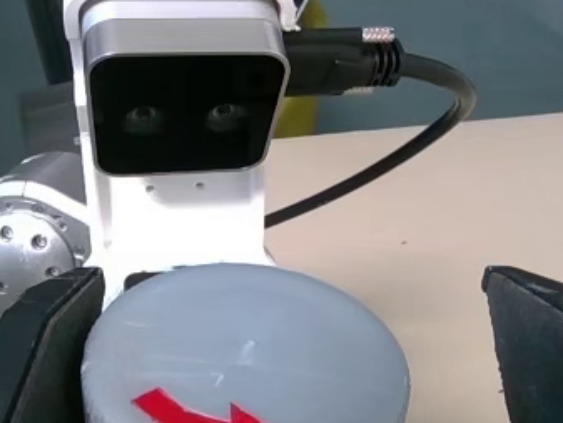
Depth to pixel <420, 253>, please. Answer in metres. It's about 0.480 metres away.
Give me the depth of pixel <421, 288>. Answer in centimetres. 44.2 centimetres.
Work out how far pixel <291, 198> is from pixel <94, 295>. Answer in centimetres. It's about 45.4 centimetres.
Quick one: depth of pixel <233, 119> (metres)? It's 0.168 metres away.
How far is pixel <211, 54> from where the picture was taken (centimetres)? Depth: 15.1 centimetres.
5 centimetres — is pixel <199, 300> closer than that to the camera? No
